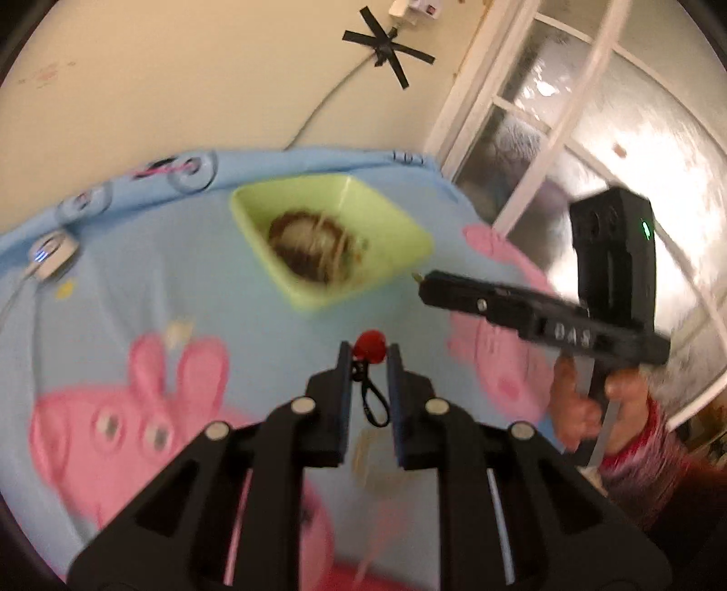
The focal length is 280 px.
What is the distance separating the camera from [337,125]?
1.406 ft

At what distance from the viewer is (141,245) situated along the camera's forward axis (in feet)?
0.73

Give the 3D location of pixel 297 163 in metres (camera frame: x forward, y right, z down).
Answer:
(0.390, -0.107, -0.190)

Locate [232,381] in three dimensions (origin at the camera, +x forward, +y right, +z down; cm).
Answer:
(18.1, -10.0, 6.8)

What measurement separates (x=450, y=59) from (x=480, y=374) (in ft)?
2.02

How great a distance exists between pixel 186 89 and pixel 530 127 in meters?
0.65

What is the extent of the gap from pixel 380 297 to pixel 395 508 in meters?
0.20

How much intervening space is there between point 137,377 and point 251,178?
29.7 centimetres

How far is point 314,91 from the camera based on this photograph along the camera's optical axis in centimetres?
34.7

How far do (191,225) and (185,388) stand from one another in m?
0.19

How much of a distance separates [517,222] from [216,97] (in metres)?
0.62

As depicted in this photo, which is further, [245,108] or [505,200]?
[505,200]

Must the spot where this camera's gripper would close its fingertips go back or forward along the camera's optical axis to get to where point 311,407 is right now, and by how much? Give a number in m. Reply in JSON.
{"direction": "back", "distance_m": 0.056}

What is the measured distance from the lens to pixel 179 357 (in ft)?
0.58

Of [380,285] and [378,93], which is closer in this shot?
[380,285]

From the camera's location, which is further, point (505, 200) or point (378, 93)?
point (505, 200)

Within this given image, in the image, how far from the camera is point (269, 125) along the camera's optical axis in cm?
34.7

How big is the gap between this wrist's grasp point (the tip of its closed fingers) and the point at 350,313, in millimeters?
133

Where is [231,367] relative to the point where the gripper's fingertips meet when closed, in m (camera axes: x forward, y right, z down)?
(0.058, -0.103, 0.025)

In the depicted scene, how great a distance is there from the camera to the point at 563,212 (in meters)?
0.48

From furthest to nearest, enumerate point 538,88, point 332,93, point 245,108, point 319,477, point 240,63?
point 538,88
point 332,93
point 245,108
point 240,63
point 319,477

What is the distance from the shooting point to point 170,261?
8.94 inches

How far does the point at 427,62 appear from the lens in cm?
41.9

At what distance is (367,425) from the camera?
0.19 meters

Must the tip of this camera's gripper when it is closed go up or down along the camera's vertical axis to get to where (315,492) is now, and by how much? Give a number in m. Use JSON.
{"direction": "down", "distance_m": 0.101}

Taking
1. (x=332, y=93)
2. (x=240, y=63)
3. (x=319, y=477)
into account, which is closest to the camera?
(x=319, y=477)

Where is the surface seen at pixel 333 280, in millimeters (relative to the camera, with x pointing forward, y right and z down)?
(270, -33, -8)
